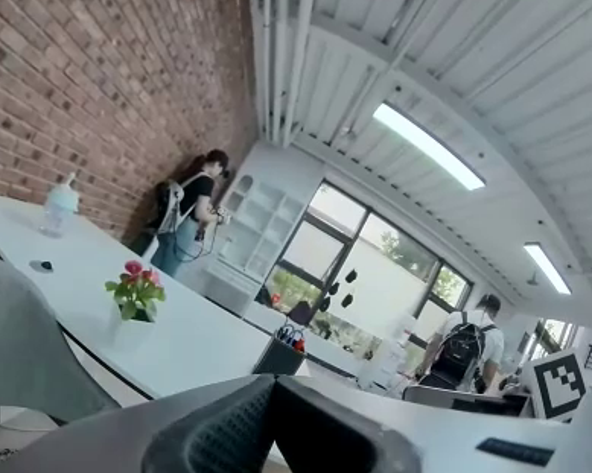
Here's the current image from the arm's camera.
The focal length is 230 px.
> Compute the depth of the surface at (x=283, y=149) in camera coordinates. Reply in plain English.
From the viewpoint of this photo, the surface at (x=283, y=149) is 3416 mm away.
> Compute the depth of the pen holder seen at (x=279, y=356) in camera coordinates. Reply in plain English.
From the viewpoint of this photo, the pen holder seen at (x=279, y=356) is 489 mm away.
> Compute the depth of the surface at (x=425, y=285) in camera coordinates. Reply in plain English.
From the viewpoint of this photo, the surface at (x=425, y=285) is 3862 mm away.
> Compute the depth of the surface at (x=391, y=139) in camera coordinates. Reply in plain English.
From the viewpoint of this photo, the surface at (x=391, y=139) is 2612 mm away.
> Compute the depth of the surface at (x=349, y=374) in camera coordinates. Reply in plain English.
From the viewpoint of this photo, the surface at (x=349, y=374) is 3203 mm away.
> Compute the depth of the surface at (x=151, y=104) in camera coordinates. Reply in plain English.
From the viewpoint of this photo, the surface at (x=151, y=104) is 1108 mm away.
